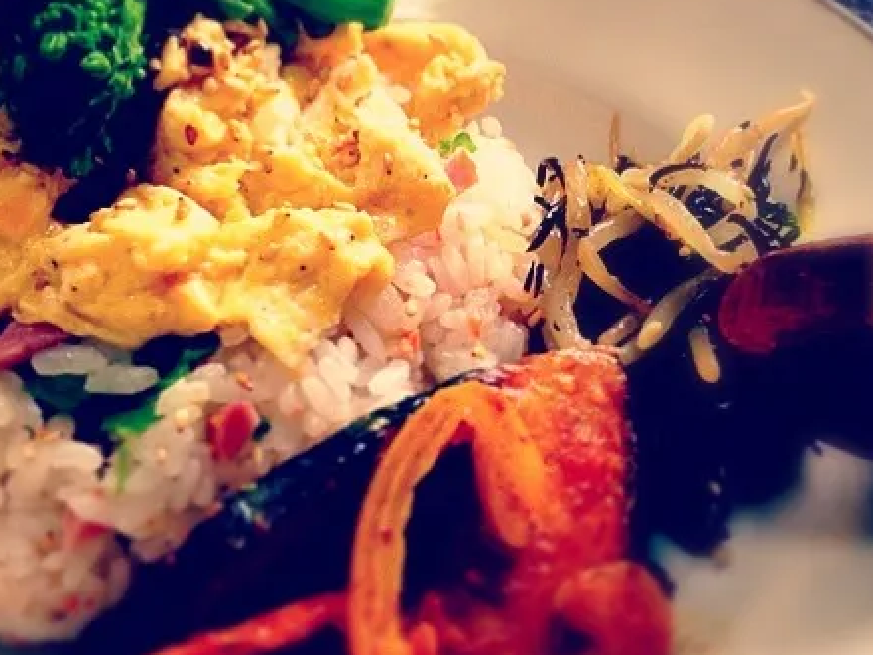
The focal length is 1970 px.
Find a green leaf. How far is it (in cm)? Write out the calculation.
Pixel: (151, 403)
Opposite edges: (112, 437), (215, 336)
Size in the image = sqrt((215 - 112)**2 + (437 - 336)**2) = 144 px
Actual size ~ 2.3 cm
Depth = focal length * actual size / size in the image = 1970 * 2.3 / 144 = 31.5 cm
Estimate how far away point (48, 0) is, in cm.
32.5
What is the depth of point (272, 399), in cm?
32.6
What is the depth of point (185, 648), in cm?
30.1
